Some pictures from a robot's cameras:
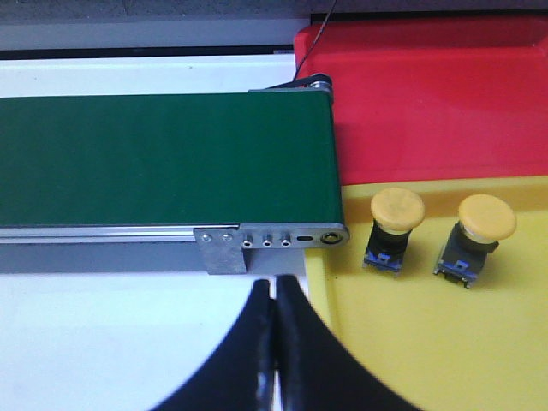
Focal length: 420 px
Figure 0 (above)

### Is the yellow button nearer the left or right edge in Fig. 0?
Right.

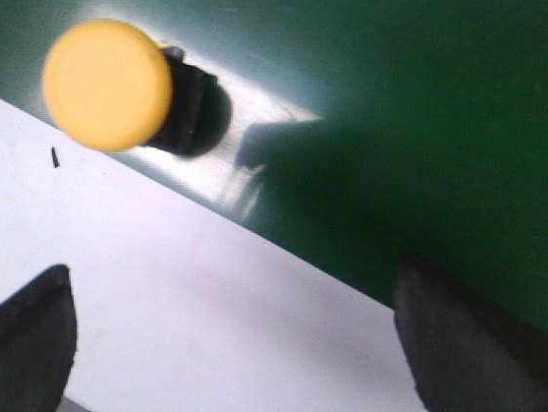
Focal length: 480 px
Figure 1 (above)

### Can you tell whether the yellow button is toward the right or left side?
Left.

